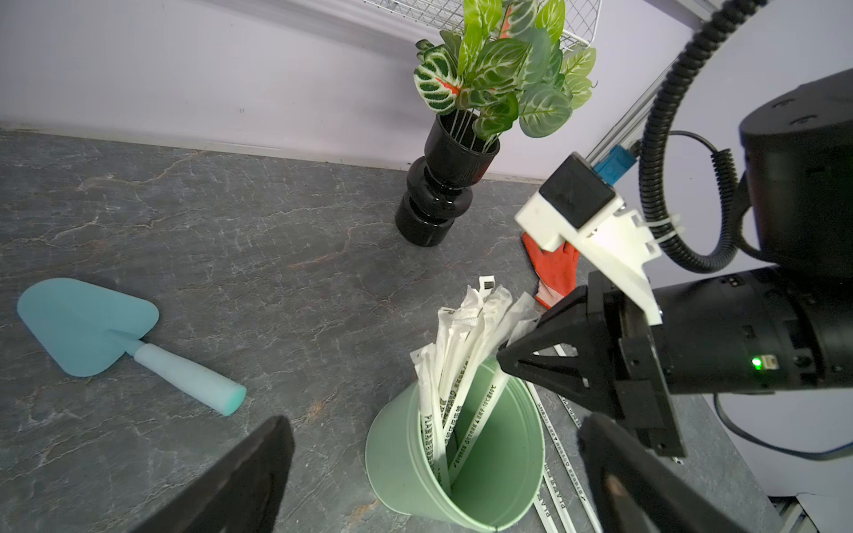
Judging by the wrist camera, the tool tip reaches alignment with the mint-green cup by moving down.
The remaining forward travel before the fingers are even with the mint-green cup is 6.6 centimeters.
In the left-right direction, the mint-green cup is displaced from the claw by 6.1 centimeters right.
